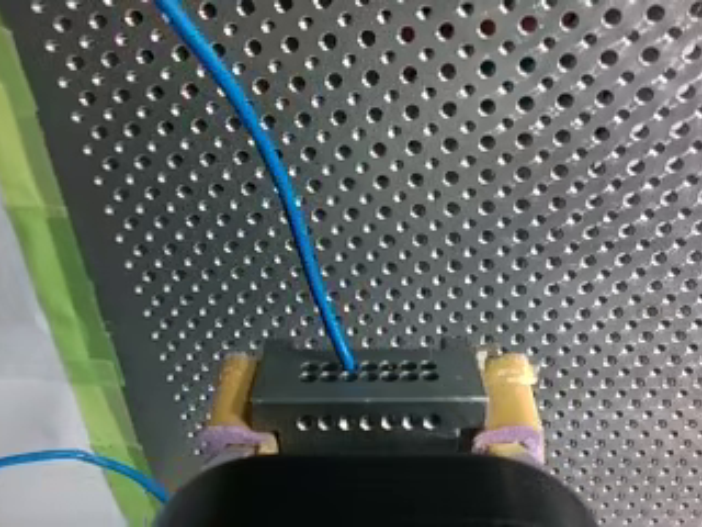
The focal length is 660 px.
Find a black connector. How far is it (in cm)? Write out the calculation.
Position in the image: (363, 405)
Edge pixels: (251, 398), (483, 398)
Span in pixels = 483 - 251 = 232 px
Real span: about 4.0 cm
Distance from the camera = focal length * real span / span in pixels = 660 * 4.0 / 232 = 11.4 cm
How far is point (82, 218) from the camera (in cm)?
41.8
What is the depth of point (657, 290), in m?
0.41
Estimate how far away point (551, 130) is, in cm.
35.7
